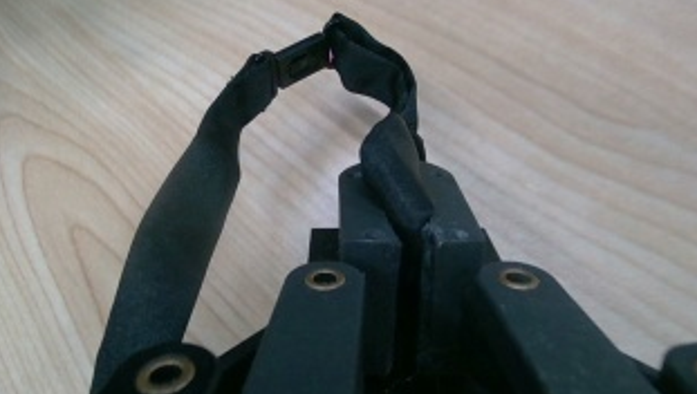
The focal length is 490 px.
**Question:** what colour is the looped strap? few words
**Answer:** Black or very dark

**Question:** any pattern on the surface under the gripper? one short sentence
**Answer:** It has a light wood-grain pattern with curved lines.

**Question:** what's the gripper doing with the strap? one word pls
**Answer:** Grasping

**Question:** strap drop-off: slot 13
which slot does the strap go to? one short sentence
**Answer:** The strap goes to slot 13.

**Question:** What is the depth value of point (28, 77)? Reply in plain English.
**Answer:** From where the picture was taken, point (28, 77) is about 18.5 cm away.

